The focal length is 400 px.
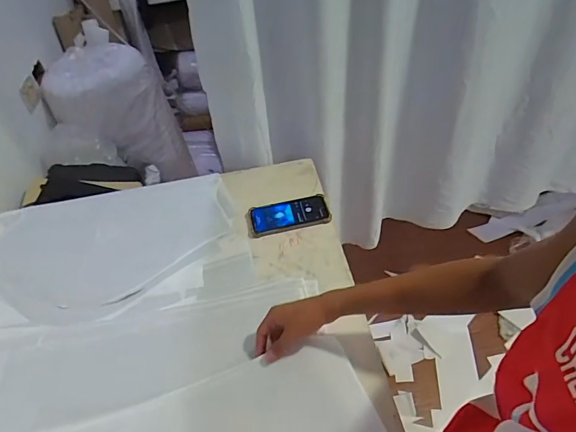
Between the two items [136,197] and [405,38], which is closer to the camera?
[136,197]

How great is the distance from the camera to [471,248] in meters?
1.791

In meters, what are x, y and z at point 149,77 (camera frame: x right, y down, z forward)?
(-0.521, -0.519, 1.496)

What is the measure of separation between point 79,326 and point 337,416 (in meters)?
0.462

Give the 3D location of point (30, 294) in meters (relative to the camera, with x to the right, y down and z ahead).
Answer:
(-0.494, 0.150, 0.764)

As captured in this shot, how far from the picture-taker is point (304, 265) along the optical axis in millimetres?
748

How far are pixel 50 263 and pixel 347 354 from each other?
0.609 m

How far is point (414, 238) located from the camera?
5.707 ft

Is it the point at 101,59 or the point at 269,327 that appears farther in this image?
the point at 101,59

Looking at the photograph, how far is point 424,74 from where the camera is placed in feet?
3.513

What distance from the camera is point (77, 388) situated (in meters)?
0.620

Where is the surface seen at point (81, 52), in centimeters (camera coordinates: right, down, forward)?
(-70.4, -55.6, 135.8)

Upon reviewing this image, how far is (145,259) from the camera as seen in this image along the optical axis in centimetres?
77.8

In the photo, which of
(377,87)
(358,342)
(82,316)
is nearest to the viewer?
(358,342)

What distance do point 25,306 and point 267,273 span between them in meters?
0.458

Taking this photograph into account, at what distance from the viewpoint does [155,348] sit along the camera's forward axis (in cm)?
65.6

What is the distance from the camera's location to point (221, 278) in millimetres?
749

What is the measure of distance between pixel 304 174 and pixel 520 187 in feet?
2.421

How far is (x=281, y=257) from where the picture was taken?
30.41 inches

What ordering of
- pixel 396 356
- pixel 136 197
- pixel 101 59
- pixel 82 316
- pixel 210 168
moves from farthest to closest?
pixel 210 168 → pixel 396 356 → pixel 101 59 → pixel 136 197 → pixel 82 316

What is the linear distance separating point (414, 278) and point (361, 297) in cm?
7.8

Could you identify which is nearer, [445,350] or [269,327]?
[269,327]

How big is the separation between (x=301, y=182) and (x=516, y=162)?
0.699 meters
